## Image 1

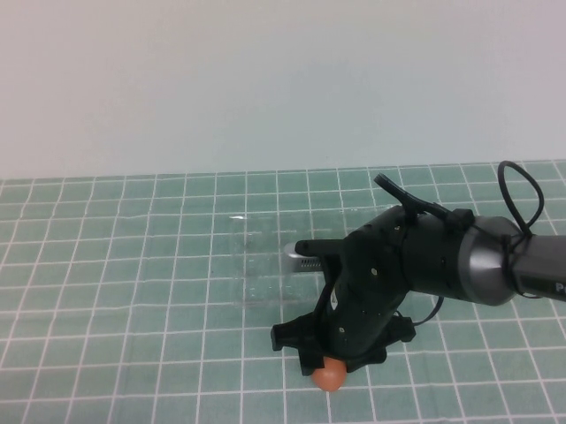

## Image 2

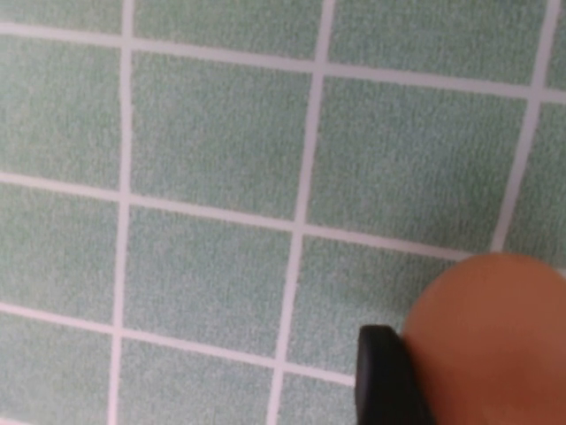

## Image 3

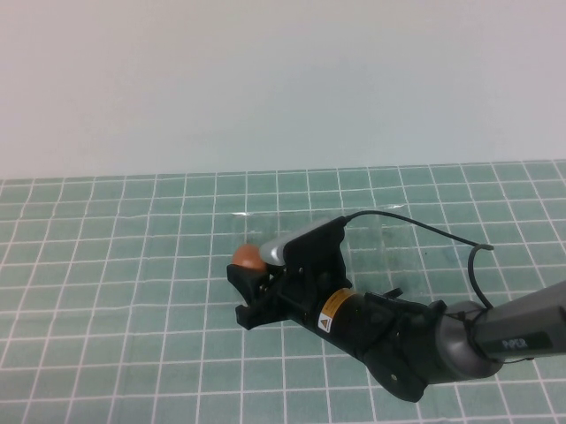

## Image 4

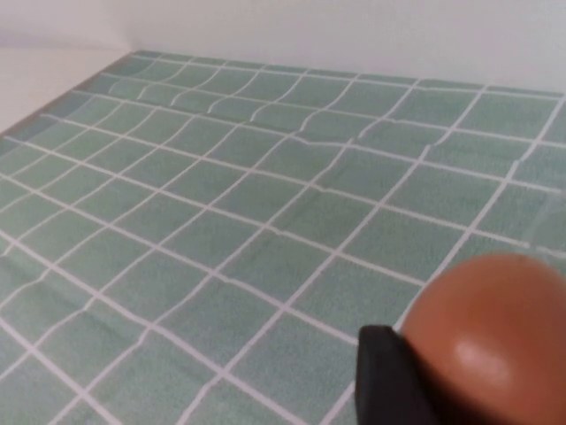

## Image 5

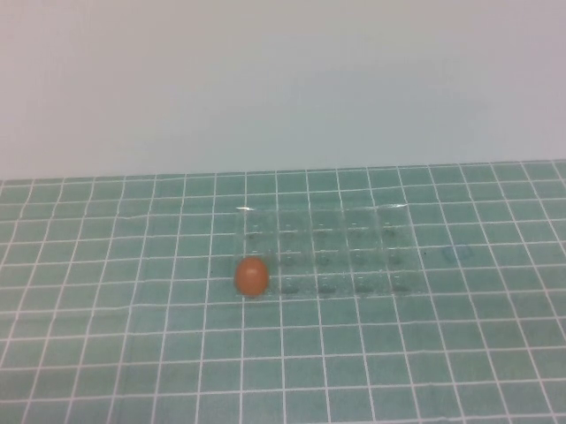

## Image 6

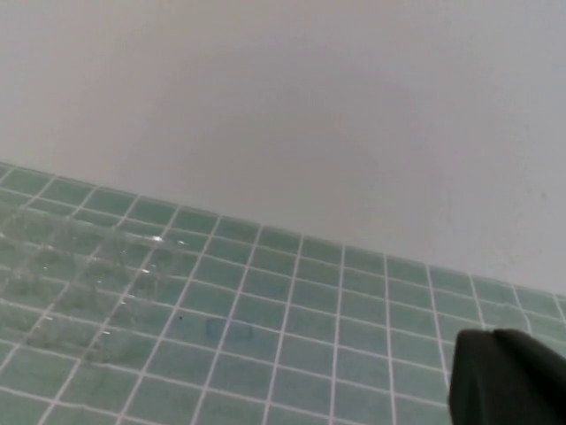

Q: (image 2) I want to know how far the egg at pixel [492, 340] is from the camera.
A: 9.9 centimeters
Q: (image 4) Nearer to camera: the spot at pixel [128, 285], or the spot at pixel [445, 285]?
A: the spot at pixel [445, 285]
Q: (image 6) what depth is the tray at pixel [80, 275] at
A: 47.1 centimeters
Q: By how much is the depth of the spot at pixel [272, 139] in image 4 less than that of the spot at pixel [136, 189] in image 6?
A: 23.2 centimeters
